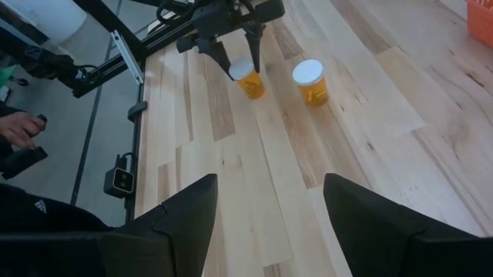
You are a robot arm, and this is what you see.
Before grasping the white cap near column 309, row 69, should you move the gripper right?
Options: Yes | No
Yes
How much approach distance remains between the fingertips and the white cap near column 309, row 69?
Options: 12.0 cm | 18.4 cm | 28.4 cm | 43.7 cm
28.4 cm
